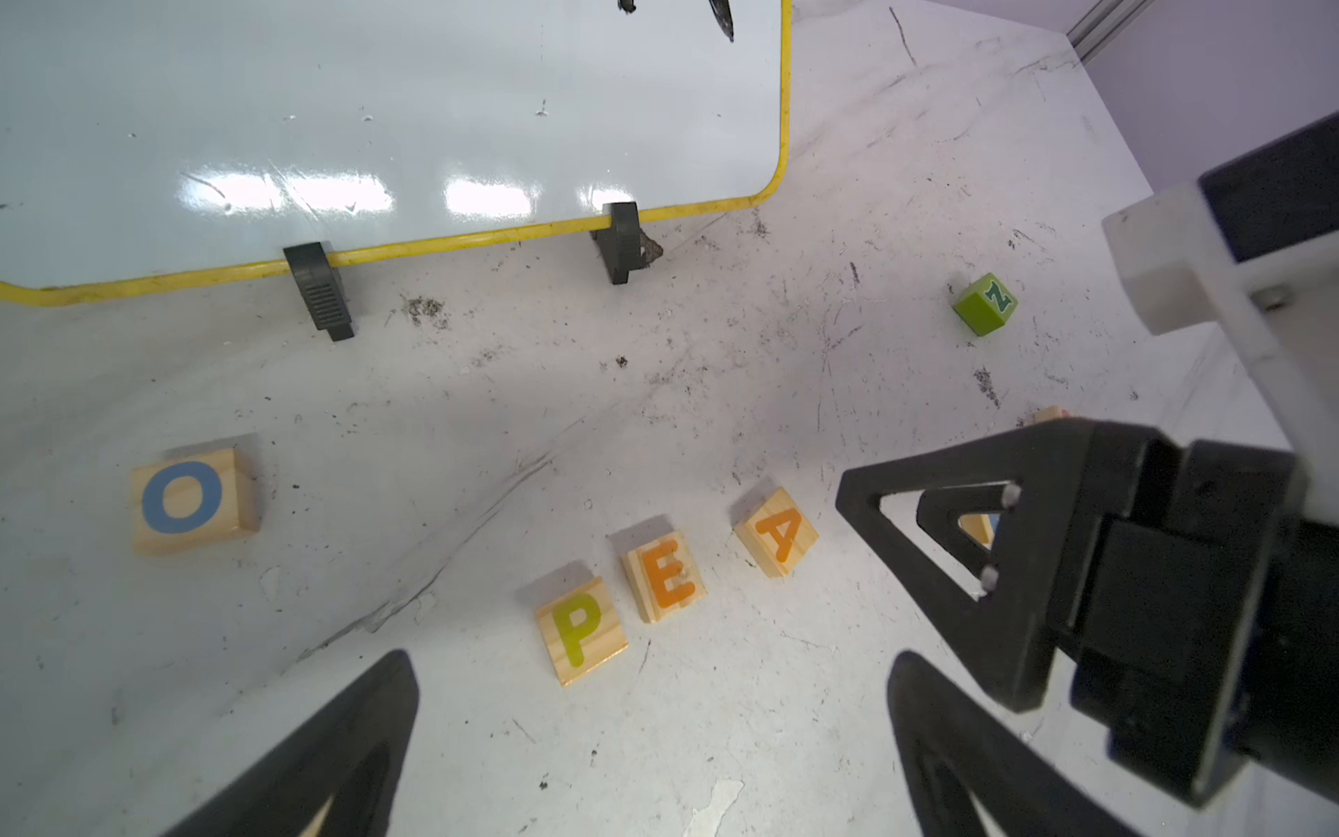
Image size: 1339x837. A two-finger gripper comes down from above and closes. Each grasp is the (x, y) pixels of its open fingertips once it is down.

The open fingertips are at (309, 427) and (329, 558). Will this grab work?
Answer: No

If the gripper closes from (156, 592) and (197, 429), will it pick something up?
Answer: Yes

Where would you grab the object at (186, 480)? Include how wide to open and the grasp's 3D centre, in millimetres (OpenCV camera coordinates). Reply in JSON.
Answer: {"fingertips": [[112, 527], [287, 483]], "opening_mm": 53, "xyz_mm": [-173, 32, 178]}

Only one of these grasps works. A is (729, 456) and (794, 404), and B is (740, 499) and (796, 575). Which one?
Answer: B

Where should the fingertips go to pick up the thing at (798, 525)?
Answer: [[736, 569], [803, 501]]

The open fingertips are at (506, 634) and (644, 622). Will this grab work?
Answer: No

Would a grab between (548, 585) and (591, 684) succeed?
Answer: Yes

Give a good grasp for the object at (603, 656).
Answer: [[553, 559], [605, 701]]

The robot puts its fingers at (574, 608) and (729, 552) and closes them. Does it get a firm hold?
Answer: No

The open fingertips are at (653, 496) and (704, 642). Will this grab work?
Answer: Yes

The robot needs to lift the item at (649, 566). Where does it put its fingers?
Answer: [[652, 507], [668, 652]]

